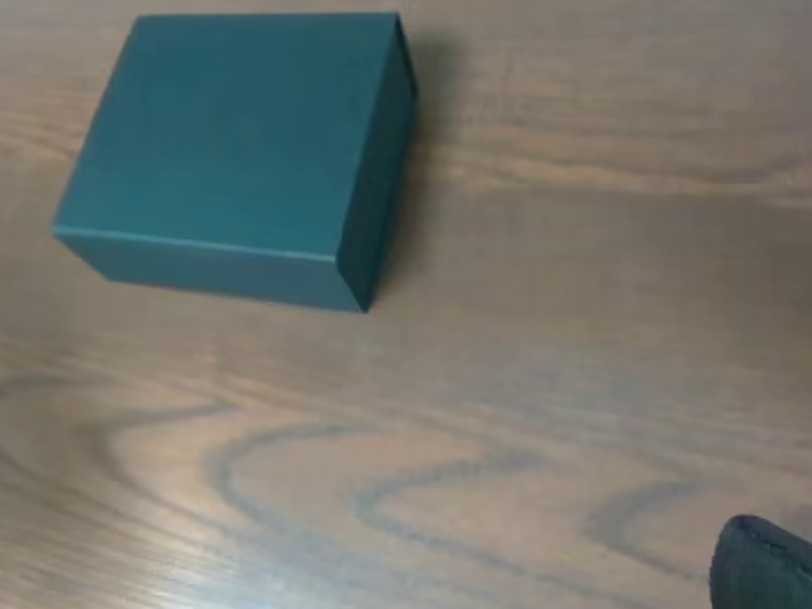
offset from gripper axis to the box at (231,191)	7 cm to the left / 6 cm down
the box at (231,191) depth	47 cm
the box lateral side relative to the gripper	left
